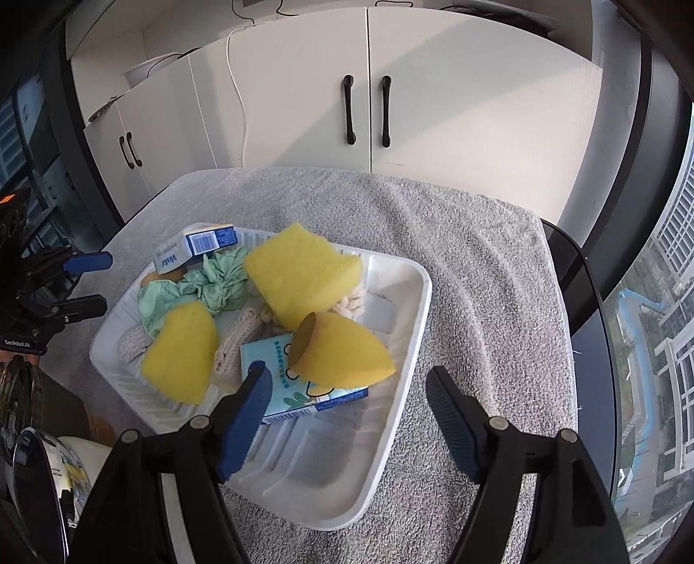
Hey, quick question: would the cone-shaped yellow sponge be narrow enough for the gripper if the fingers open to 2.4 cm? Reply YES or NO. NO.
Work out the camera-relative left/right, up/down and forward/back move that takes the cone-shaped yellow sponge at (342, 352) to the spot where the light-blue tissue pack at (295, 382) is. Left 2.9 cm, down 2.4 cm, forward 2.5 cm.
